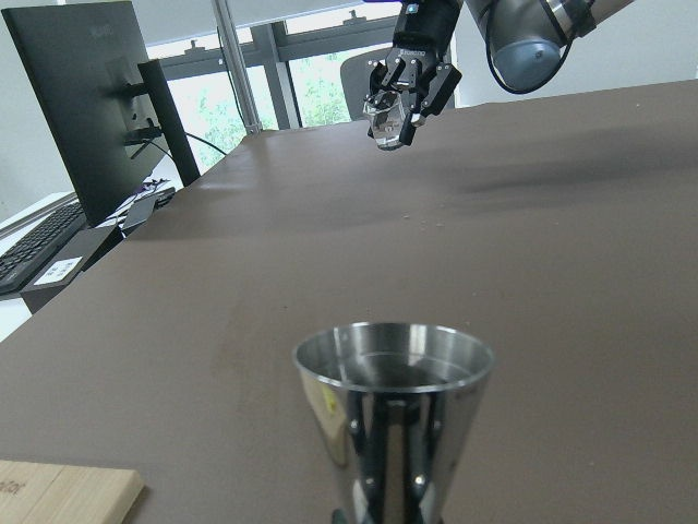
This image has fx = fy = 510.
The z-distance from the camera to the spot at <207, 178> is 103.0 centimeters.
Comparing the spot at <83, 428> and the spot at <575, 252>, the more distant object is the spot at <575, 252>.
The spot at <232, 262> appears at a camera distance of 67.2 centimeters.
Out of the spot at <432, 350> and the spot at <14, 218>, the one further from the camera is the spot at <14, 218>.
The 3D distance between the spot at <207, 178> and the spot at <232, 262> comes to 41.9 centimeters.
As far as I can tell, the spot at <82, 162> is 77.9 centimeters from the camera.
